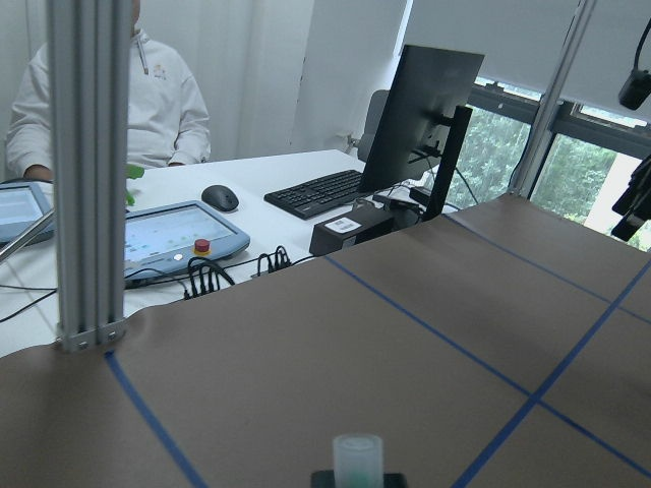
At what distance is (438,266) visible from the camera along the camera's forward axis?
0.874 metres

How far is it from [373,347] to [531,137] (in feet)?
2.797

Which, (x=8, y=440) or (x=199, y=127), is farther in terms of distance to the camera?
(x=199, y=127)

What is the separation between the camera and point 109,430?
1.527 ft

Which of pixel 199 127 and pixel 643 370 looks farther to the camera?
pixel 199 127

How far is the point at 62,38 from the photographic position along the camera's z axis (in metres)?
0.391

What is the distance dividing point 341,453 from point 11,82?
5.469 ft

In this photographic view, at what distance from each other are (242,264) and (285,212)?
290 millimetres

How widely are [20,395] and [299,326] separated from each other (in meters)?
0.336

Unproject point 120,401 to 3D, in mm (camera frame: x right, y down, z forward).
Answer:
(-216, 164, 498)

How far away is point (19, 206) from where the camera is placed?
911 millimetres

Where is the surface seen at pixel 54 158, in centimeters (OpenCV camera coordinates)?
(-25.2, -8.2, 43.9)

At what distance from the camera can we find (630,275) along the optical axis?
1010 millimetres

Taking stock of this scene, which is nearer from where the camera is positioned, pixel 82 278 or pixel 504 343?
pixel 82 278

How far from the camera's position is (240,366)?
582 millimetres

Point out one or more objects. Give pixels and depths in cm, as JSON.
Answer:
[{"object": "seated person", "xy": [167, 103], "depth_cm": 155.8}]

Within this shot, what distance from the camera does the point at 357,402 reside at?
0.568 metres

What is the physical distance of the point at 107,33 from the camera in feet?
1.351
